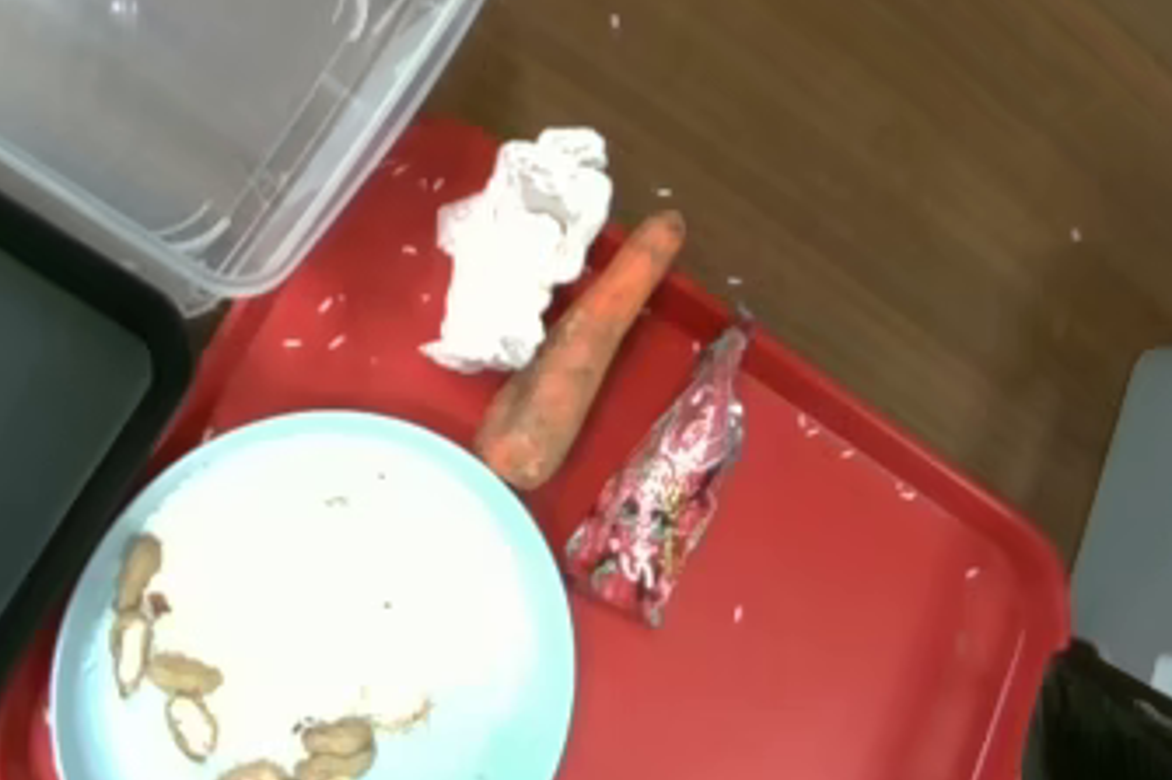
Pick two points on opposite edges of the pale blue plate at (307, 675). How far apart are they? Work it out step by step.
Real size: about 18.4 cm
Opposite edges: (54, 675), (572, 675)
Apparent size = 572 - 54 = 518 px
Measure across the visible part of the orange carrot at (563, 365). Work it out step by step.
Real size: about 11.8 cm
Opposite edges: (501, 478), (644, 221)
Apparent size = sqrt((644 - 501)^2 + (478 - 221)^2) = 294 px
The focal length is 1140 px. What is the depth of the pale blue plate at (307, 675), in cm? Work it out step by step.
Depth = focal length * real size / apparent size = 1140 * 18.4 / 518 = 40.5 cm
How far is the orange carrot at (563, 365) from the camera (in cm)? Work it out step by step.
Depth = focal length * real size / apparent size = 1140 * 11.8 / 294 = 45.8 cm
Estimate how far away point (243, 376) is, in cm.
41.7
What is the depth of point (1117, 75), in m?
0.619
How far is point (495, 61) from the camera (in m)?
0.480
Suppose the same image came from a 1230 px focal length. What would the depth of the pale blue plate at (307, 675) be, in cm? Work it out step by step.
Depth = focal length * real size / apparent size = 1230 * 18.4 / 518 = 43.7 cm
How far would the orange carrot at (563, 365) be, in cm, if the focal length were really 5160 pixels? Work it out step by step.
Depth = focal length * real size / apparent size = 5160 * 11.8 / 294 = 207.1 cm
